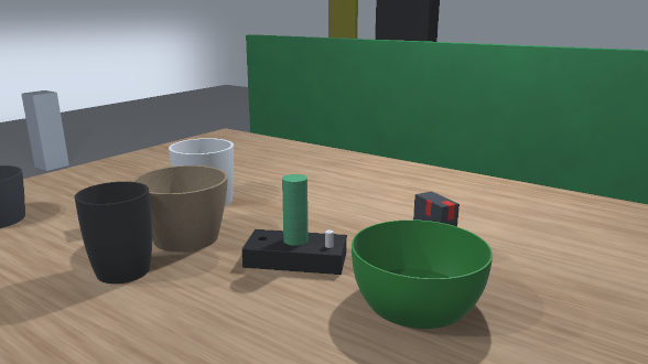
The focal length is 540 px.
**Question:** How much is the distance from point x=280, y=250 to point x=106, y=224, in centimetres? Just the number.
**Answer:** 16.9

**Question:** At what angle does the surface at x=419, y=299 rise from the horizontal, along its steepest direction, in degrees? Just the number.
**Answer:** 82

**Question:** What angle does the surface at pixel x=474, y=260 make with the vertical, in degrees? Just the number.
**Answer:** 11

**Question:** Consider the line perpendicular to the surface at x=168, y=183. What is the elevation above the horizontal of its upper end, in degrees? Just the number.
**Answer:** 10

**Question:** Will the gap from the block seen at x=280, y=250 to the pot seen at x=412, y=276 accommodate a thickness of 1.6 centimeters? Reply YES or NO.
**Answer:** YES.

